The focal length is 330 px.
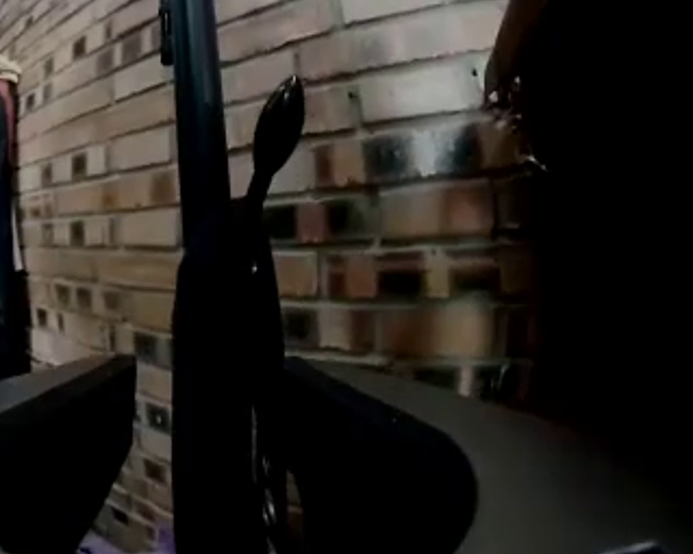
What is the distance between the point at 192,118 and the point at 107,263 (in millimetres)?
440

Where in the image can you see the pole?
[200, 294]

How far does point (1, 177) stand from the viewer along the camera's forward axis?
39.7 centimetres

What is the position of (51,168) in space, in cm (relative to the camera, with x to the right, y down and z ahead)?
(-54.8, -18.8, 42.9)

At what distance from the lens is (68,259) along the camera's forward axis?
45.7cm

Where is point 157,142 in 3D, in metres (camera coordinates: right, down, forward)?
(-0.259, -0.188, 0.385)

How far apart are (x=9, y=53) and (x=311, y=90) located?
2.756 ft

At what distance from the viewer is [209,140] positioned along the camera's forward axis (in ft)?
0.447

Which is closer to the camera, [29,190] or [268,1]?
[268,1]

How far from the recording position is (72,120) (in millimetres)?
401

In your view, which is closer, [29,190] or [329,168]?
[329,168]

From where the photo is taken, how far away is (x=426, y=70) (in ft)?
1.069

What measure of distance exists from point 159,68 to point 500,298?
1.735 feet

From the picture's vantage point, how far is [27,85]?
1.328 ft

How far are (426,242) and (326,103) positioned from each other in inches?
7.31

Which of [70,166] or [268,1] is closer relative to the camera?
[268,1]

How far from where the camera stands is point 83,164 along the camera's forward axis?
413mm

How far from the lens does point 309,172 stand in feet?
1.197
